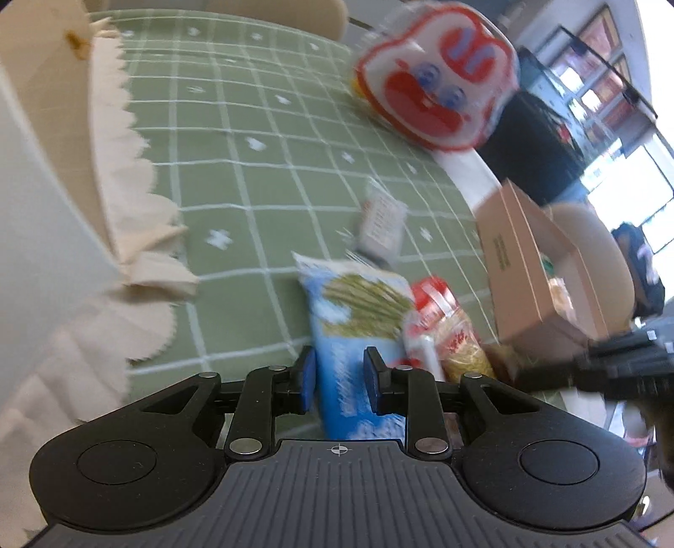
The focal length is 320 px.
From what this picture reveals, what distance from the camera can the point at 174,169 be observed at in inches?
7.67

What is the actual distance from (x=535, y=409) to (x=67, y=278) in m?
0.18

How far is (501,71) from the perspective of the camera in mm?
310

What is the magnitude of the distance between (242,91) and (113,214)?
0.711 feet

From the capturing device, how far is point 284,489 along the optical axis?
4.9cm

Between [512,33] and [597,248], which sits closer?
[597,248]

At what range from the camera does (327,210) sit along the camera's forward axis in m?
0.25

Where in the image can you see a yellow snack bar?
[461,345]

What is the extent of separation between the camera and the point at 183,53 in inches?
11.03

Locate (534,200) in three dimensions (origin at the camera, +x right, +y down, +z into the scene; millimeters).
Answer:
(1271, -495, 1695)

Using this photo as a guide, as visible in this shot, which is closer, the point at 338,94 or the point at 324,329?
the point at 324,329

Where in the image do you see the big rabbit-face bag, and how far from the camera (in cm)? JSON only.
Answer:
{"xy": [438, 76], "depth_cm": 31.7}

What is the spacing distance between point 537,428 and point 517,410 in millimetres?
12

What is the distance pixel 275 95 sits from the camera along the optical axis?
30.8cm

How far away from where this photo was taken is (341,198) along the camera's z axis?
264 millimetres

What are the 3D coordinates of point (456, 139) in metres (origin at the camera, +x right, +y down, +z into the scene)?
(0.166, -0.193, 0.386)

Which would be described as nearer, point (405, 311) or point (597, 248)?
point (405, 311)

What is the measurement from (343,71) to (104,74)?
360 millimetres

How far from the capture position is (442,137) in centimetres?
38.4
